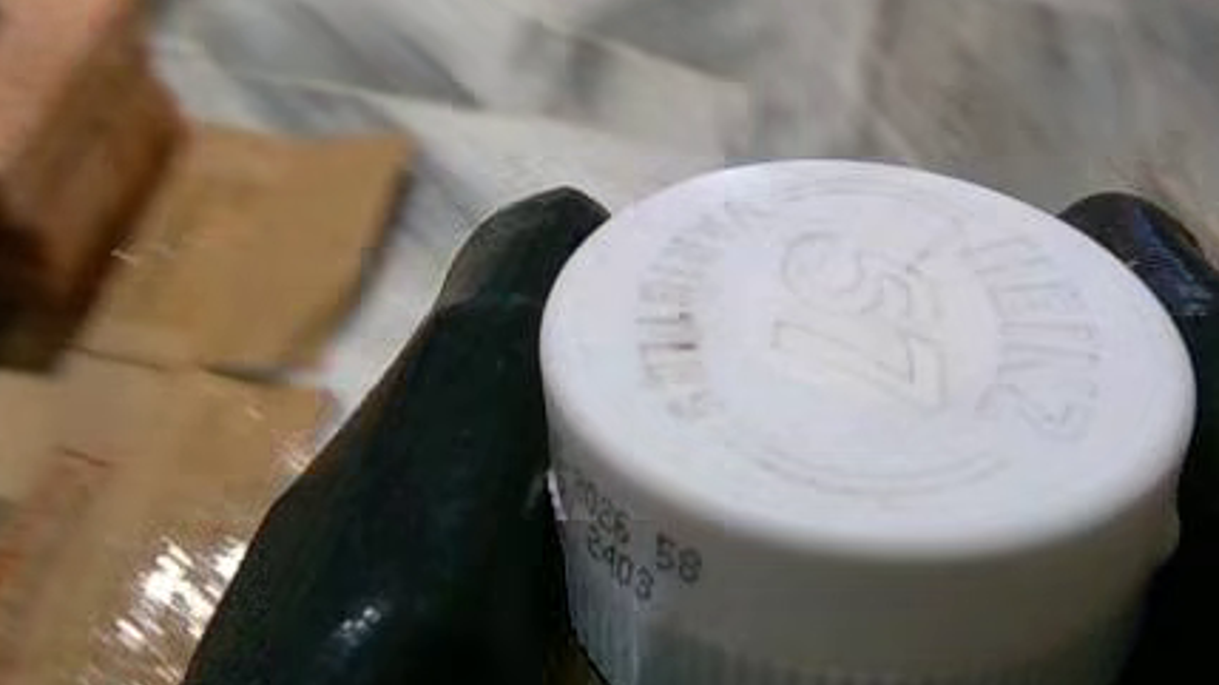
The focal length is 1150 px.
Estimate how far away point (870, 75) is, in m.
1.179
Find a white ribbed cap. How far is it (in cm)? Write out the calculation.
Pixel: (870, 456)
Edges: (552, 477), (1177, 477)
Span in the image = 1177 - 552 = 625 px
Real span ≈ 3.3 cm
Depth = focal length × real span / span in the image = 1150 × 3.3 / 625 = 6.1 cm
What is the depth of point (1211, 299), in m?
0.073
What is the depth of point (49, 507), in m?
0.784
